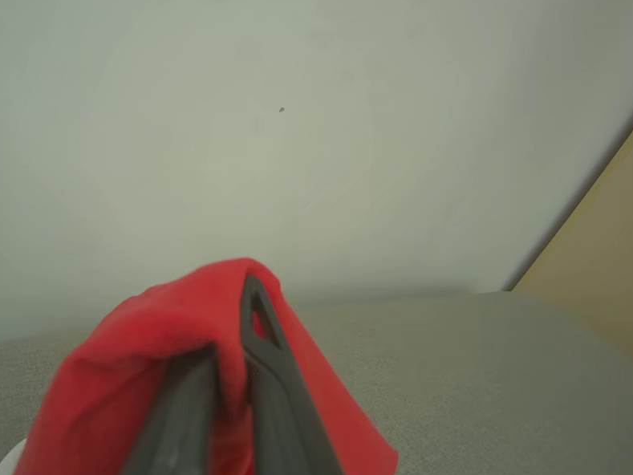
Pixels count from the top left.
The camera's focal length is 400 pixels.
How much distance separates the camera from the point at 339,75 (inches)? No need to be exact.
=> 17 inches
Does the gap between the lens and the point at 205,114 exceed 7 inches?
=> yes
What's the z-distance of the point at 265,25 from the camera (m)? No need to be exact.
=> 0.36 metres
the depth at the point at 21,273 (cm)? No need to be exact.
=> 36 centimetres
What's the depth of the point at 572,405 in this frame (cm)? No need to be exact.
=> 41 centimetres
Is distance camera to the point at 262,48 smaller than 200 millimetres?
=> no
